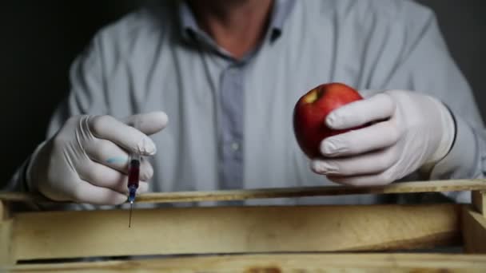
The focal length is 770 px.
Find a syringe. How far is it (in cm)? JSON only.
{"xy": [133, 180], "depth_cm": 78.1}
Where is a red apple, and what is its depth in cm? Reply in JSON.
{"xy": [318, 114], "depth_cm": 80.0}
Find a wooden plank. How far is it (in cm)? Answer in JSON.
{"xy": [233, 229], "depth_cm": 81.9}
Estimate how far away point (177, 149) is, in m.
1.205
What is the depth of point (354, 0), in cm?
122.4
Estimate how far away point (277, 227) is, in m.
0.819
